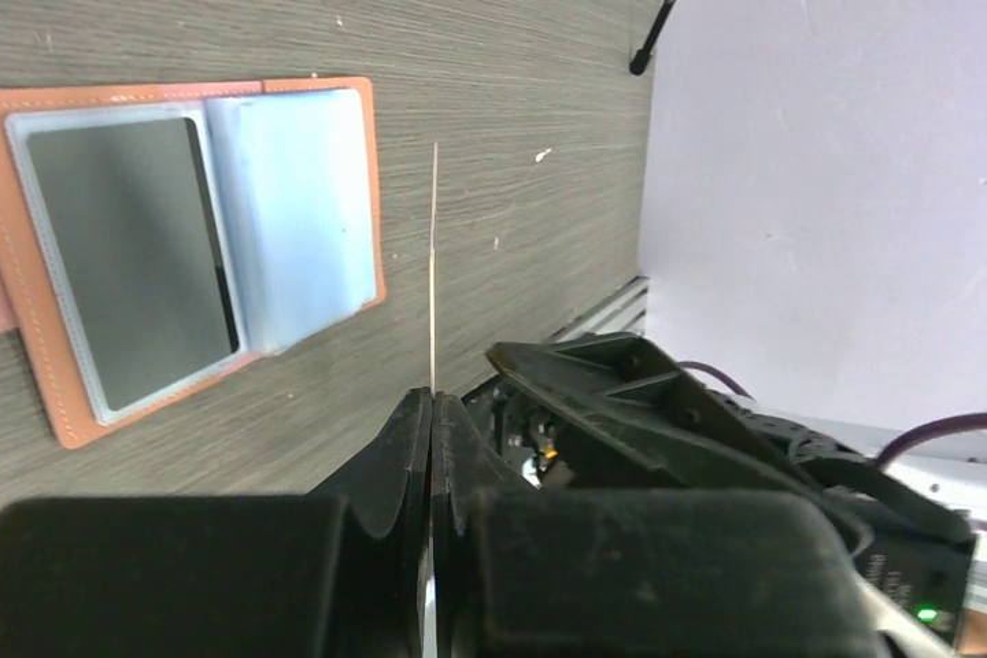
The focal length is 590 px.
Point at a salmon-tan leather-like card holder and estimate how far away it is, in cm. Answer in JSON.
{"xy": [178, 198], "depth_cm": 19.9}
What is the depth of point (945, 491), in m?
0.305
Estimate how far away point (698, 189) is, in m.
0.683
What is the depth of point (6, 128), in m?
0.153
